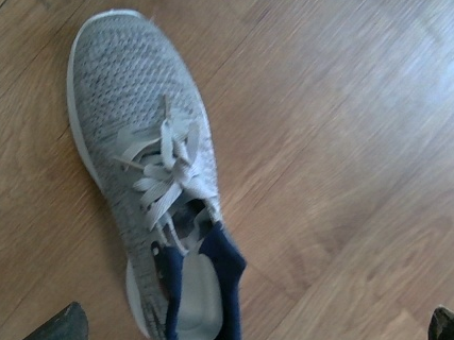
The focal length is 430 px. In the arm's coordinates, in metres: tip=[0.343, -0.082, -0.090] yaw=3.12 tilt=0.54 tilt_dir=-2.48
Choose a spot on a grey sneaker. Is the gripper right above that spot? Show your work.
Grey sneaker: at (155, 171)
Going straight down, the gripper lands at: (85, 194)
Offset right in the image ≈ 0.027 m
Offset up in the image ≈ 0.024 m
Image right, in the arm's axes = (cos(yaw), sin(yaw)) = (cos(3.12), sin(3.12)) = (-1.000, 0.022)
Image up, in the arm's axes = (-sin(yaw), cos(yaw)) = (-0.022, -1.000)
Move = offset right · image right + offset up · image up = 0.027 · (-1.000, 0.022) + 0.024 · (-0.022, -1.000) = (-0.028, -0.023) m
Goal = tip + move = (0.343, -0.082) + (-0.028, -0.023) = (0.315, -0.105) m
Length of the move = √((-0.028)² + (-0.023)²) = 0.036 m
Lined up (within 0.02 m)? 0.036 ≥ 0.02, so no
